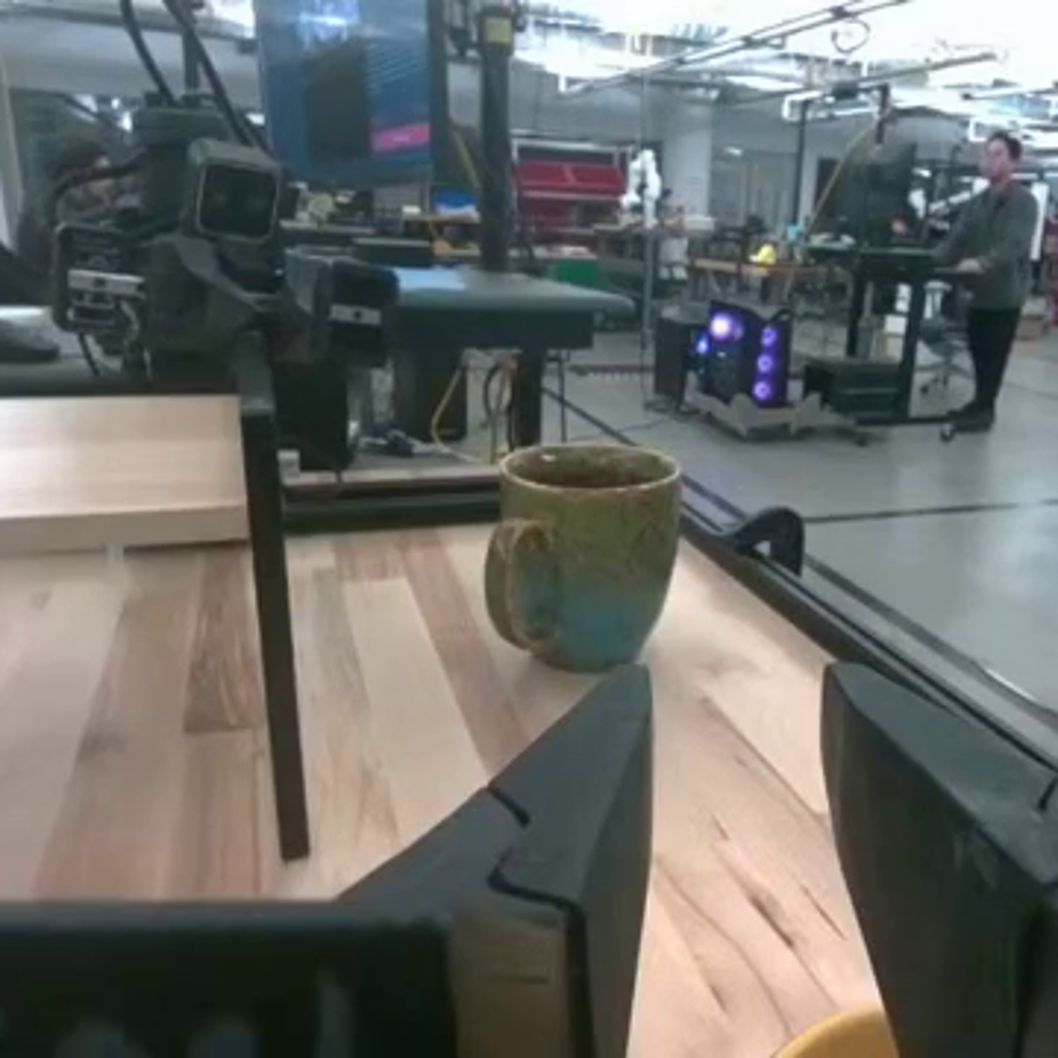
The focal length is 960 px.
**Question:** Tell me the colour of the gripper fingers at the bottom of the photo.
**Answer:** The gripper fingers are black.

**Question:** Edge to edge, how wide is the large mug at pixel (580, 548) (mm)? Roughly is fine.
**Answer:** About 96 mm

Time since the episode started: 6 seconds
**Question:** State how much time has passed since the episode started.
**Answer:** 6 seconds

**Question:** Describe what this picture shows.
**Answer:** A black gripper is over a wooden tabletop with a green and blue mug on it, while another robot arm stands to the left and a person stands at a desk in the workshop behind.

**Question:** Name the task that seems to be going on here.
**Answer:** Robot gripper reaching for a mug

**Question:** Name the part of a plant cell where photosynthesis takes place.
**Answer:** The chloroplast

